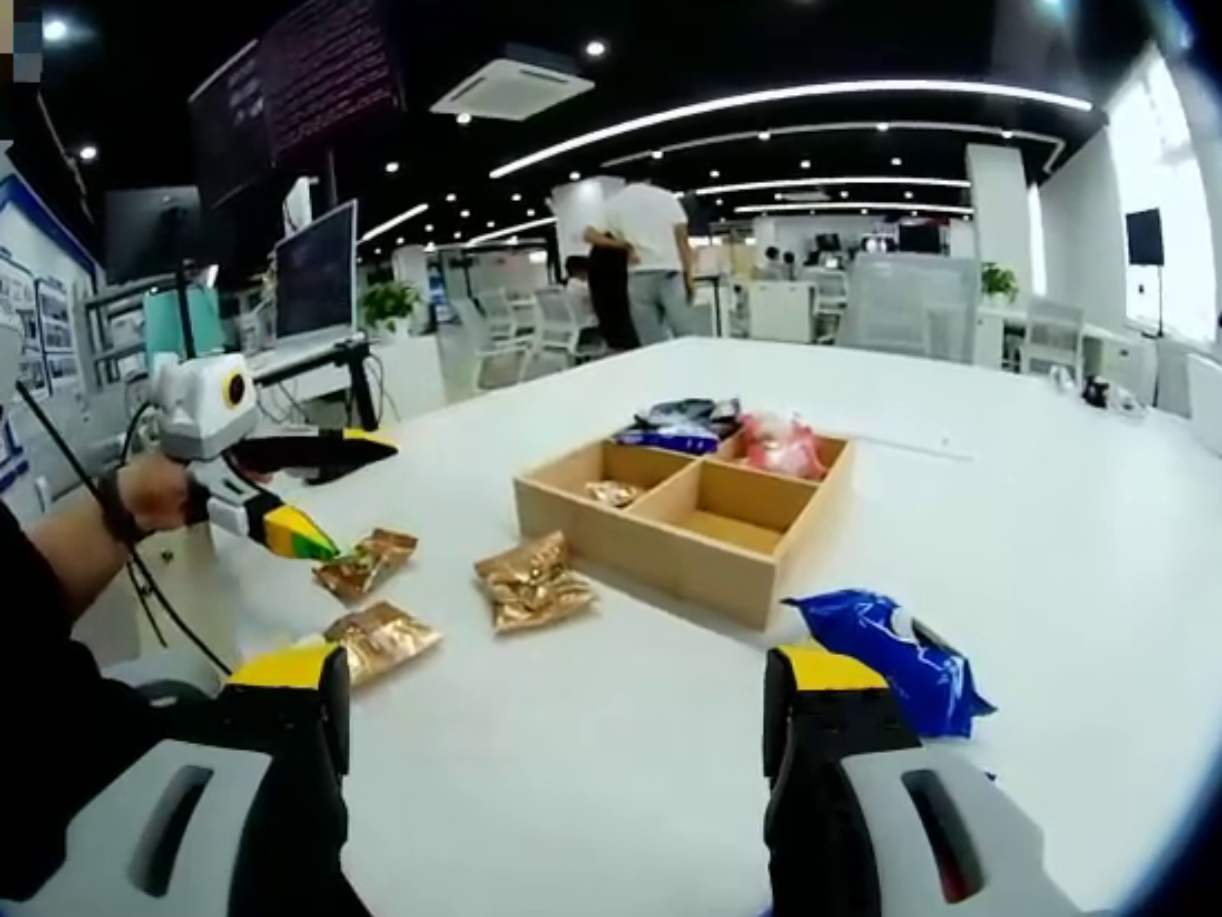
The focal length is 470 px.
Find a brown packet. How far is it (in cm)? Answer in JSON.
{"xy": [533, 586], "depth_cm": 28.0}
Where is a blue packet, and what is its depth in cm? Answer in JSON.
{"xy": [889, 642], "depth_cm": 15.6}
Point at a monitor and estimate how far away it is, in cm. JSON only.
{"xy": [317, 263], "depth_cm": 76.6}
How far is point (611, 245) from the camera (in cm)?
274.4
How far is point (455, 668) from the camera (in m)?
0.231
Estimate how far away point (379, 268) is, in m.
5.056
